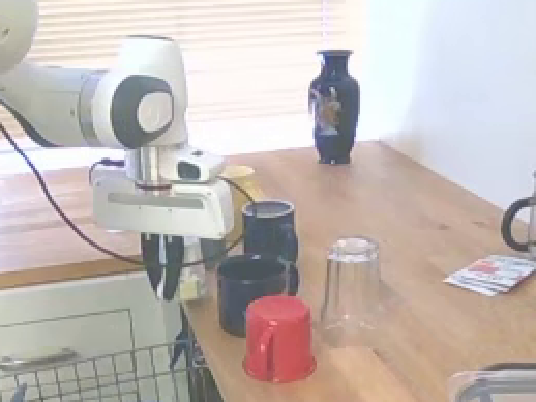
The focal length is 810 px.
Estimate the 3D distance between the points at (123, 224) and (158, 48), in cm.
24.5
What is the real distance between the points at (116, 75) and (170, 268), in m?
0.286
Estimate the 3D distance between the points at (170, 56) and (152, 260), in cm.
27.5
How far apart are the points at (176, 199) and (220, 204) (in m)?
0.064
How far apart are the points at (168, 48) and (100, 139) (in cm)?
15.0
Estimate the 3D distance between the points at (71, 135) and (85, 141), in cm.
1.9
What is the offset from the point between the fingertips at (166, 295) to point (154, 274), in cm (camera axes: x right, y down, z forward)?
-1.6, -2.9, -1.7
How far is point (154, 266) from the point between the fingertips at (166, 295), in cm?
4.8
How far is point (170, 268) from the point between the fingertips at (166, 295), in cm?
4.9
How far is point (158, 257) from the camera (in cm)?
111.3
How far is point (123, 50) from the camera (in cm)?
97.6
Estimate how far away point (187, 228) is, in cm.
106.8
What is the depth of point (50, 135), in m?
0.979
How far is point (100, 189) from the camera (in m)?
1.100
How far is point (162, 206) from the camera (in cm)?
107.1
